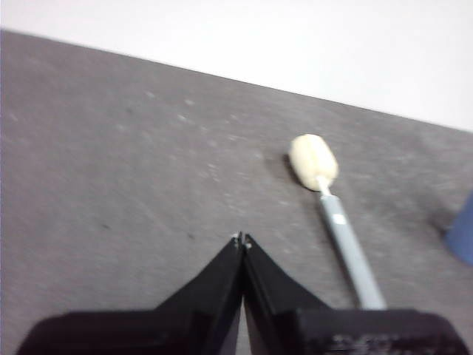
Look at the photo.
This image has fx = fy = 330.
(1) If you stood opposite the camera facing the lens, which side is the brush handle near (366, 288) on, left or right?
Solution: left
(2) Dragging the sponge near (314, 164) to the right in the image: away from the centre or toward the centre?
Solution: away from the centre
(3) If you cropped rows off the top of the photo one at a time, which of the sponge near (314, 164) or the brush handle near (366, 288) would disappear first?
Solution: the sponge
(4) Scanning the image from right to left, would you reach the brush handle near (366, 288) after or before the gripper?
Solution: before
